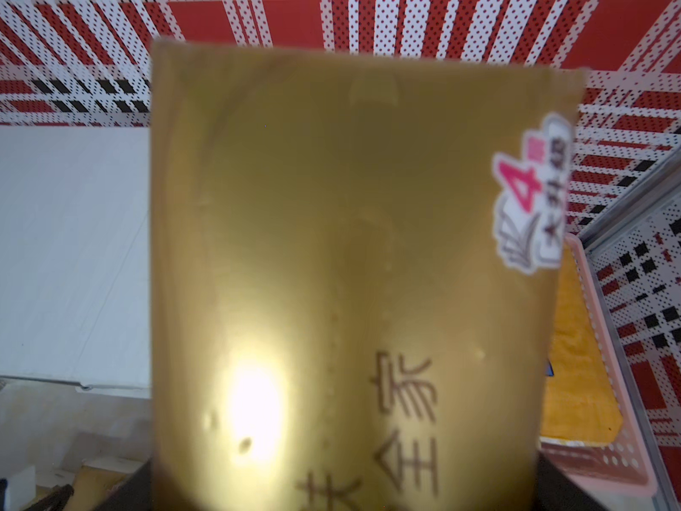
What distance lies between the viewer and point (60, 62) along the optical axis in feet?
1.358

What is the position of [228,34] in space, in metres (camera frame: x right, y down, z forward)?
(-0.146, -0.268, 0.367)

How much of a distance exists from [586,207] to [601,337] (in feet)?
0.806

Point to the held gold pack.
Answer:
(349,243)

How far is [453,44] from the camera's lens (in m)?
0.360

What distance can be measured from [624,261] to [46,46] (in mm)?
996

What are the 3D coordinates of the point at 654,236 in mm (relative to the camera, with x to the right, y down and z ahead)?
(534, -30, 486)

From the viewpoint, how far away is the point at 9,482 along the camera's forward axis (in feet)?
0.767

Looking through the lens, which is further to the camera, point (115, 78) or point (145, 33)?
point (115, 78)

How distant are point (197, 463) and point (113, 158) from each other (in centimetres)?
28.3

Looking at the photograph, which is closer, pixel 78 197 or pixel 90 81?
pixel 78 197

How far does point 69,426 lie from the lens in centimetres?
47.0

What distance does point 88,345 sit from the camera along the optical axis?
172mm

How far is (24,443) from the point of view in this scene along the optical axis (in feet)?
1.512

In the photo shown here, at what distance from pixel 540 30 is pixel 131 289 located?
0.479 metres

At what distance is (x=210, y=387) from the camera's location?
5.2 cm

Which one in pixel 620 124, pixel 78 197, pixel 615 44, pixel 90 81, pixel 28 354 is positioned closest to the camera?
pixel 28 354

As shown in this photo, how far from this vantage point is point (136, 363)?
167mm
